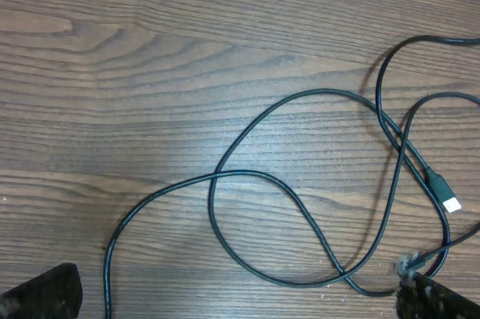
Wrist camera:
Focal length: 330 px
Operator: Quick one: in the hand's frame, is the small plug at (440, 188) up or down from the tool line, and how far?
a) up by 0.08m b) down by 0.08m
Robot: b) down by 0.08m
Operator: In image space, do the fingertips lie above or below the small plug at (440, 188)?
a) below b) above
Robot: a) below
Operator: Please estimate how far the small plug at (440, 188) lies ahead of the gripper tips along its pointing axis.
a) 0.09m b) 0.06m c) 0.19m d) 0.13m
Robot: c) 0.19m
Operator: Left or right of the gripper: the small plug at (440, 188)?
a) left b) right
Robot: b) right
